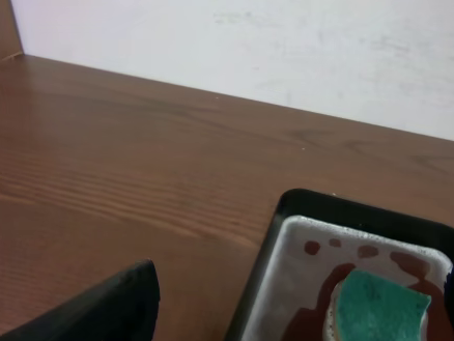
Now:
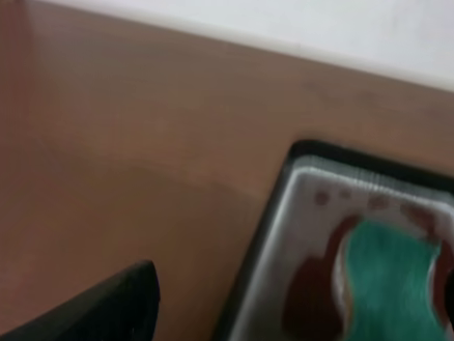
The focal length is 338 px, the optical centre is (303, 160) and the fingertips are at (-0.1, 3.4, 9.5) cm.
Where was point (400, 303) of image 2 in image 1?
out of view
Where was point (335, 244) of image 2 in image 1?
[326, 295]
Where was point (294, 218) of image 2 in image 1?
[285, 269]
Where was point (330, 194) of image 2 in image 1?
[320, 243]
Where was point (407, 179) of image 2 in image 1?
[396, 226]
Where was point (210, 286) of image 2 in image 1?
out of view
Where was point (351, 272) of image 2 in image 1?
[343, 324]
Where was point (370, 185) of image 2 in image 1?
[360, 232]
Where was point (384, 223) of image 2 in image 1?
[374, 272]
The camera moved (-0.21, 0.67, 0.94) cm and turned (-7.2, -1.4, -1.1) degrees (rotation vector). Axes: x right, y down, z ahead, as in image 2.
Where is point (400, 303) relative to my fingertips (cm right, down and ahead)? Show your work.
Match in image 1: out of view, so can't triangulate
Depth by eye ~ 24.3 cm
Right of the camera ~ 7.1 cm
Down from the camera ~ 10.4 cm
Offset = (right, down, depth) - fingertips = (7.1, 10.4, 24.3) - (-0.1, 3.4, 9.5) = (7.2, 7.0, 14.8) cm
Would closing now pinch that exact spot? no
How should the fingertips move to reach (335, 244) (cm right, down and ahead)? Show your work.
Match in image 1: (326, 295)
Lens distortion: small
Without the rotation = (326, 295) rotated by (7.2, 1.4, 1.1) degrees = (331, 249)
Shift in y = 249 - 244 = 5 px, too small to triangulate
Depth by eye ~ 28.1 cm
Right of the camera = (x - centre x) * depth / focal length = (335 - 303) * 28.1 / 338 = 2.7 cm
Down from the camera = (y - centre y) * depth / focal length = (244 - 160) * 28.1 / 338 = 7.0 cm
Offset = (right, down, depth) - fingertips = (2.7, 7.0, 28.1) - (-0.1, 3.4, 9.5) = (2.8, 3.6, 18.6) cm
Would closing now pinch that exact spot? no
